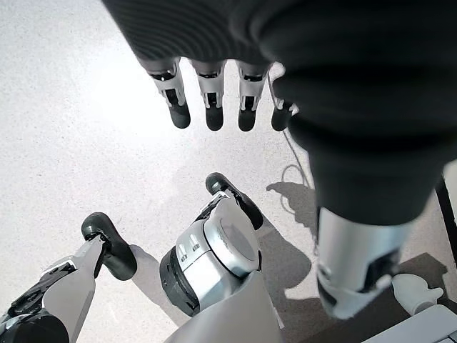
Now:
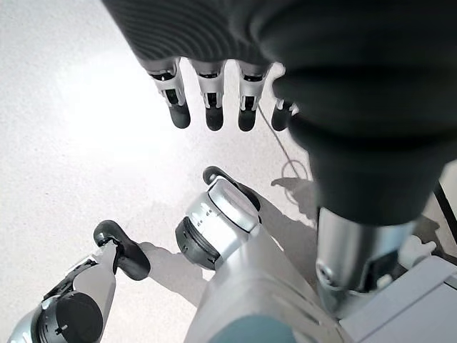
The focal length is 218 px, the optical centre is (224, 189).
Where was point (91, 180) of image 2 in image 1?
[88, 168]
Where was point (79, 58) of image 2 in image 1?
[94, 38]
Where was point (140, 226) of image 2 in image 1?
[132, 224]
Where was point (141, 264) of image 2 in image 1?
[127, 264]
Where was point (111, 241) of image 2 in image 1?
[98, 237]
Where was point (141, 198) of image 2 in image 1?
[137, 194]
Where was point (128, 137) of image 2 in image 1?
[133, 128]
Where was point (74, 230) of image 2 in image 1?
[63, 217]
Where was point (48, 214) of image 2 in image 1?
[39, 197]
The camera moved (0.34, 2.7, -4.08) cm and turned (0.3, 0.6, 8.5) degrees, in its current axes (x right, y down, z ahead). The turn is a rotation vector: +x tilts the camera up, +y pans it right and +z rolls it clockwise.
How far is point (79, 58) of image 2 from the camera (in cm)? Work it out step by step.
In image 1: (94, 38)
Lens distortion: small
With the camera's turn undone = (94, 38) rotated by (-0.3, -0.6, -8.5) degrees = (70, 60)
Parallax in x = 70 - 79 = -9 px, too small to triangulate
Depth by eye ~ 61.6 cm
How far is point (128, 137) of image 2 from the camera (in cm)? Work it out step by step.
In image 1: (133, 128)
Lens distortion: small
With the camera's turn undone = (133, 128) rotated by (-0.3, -0.6, -8.5) degrees = (122, 143)
Parallax in x = 122 - 128 = -6 px, too small to triangulate
Depth by eye ~ 63.1 cm
